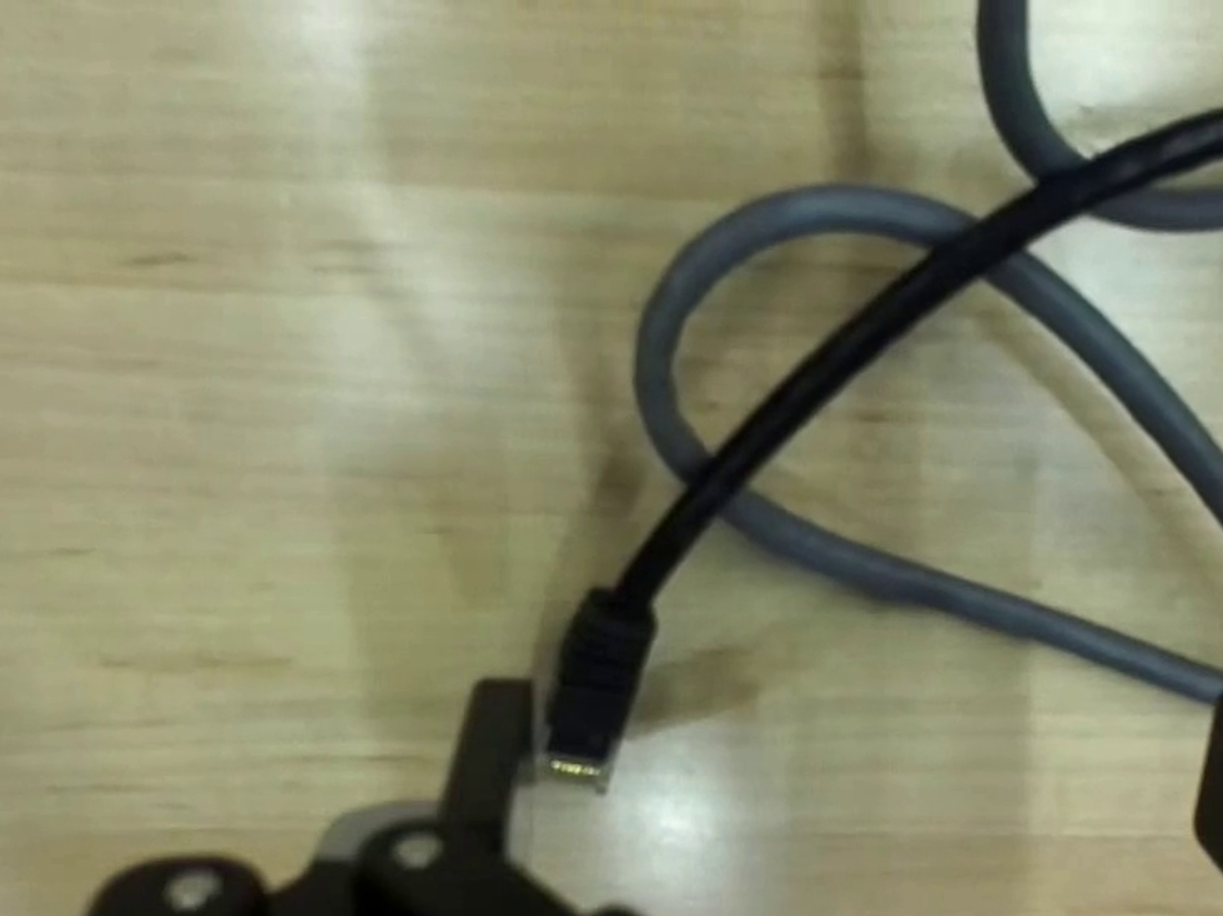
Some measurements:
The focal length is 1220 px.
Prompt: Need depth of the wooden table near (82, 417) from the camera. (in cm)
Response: 17.1 cm

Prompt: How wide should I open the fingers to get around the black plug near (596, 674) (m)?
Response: 0.012 m

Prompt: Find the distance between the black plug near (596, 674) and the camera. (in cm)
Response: 17.5 cm

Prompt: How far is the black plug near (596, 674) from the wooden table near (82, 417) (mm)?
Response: 80 mm

